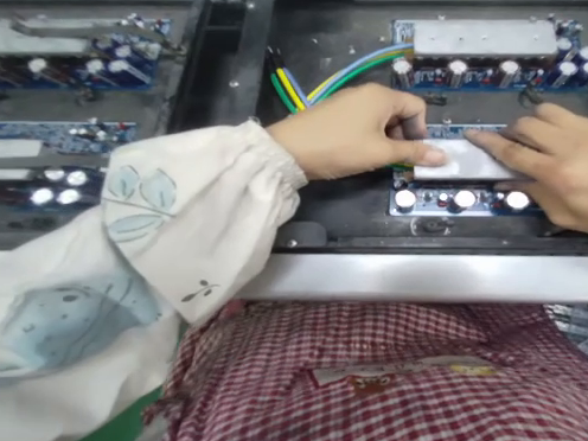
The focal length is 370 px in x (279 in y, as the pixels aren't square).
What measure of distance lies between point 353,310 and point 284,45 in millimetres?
303

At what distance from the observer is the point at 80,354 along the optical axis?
8.99 inches

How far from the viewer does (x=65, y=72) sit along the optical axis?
34.3cm

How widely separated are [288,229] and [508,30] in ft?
0.823

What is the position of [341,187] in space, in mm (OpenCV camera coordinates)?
(35, -31, 277)

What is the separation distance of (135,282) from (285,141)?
110 millimetres

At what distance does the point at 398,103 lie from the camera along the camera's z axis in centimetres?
20.5

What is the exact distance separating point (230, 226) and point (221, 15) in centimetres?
30.2

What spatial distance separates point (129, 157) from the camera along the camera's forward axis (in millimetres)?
211

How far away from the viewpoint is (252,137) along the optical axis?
0.644 ft

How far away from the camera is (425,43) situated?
9.38 inches

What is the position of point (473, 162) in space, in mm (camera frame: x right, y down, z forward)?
(115, -47, 218)

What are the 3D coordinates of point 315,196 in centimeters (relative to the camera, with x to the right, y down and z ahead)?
(1.6, -2.3, 28.2)

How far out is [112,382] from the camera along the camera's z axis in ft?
0.795

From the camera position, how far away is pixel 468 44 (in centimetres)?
22.9

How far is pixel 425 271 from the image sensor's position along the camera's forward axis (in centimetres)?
31.7
